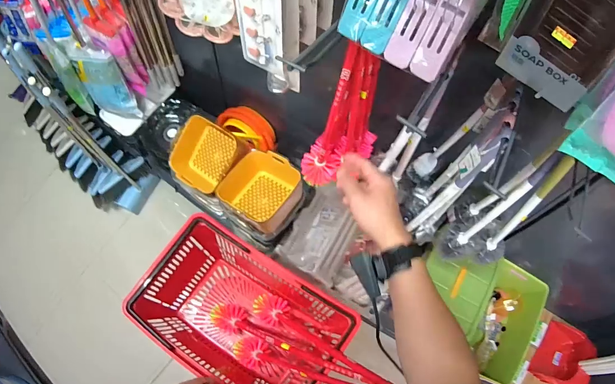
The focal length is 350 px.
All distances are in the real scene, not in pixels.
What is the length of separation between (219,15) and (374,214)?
655mm

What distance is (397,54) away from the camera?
0.292 meters

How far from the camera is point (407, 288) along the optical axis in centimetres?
41.5

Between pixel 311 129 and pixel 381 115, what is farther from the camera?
pixel 311 129

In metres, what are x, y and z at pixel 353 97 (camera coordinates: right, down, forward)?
(0.095, -0.186, 0.671)

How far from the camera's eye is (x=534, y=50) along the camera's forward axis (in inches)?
9.65

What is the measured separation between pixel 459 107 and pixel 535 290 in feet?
2.973

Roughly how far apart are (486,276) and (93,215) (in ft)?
6.107

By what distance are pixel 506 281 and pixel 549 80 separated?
1.336 metres

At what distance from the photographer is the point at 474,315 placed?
1.048 m

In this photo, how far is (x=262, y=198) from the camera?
3.950 feet

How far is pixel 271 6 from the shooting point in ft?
1.396

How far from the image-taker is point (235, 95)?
1.346 meters

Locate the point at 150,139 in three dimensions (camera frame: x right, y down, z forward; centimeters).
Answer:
(-66.3, -21.4, 134.5)

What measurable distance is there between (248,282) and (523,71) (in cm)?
89.9

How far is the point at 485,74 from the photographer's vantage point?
68.0 cm

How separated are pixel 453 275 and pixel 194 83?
129.6 centimetres

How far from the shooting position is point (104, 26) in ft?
3.077

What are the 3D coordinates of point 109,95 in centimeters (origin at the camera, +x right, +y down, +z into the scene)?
(-79.1, -37.0, 117.8)
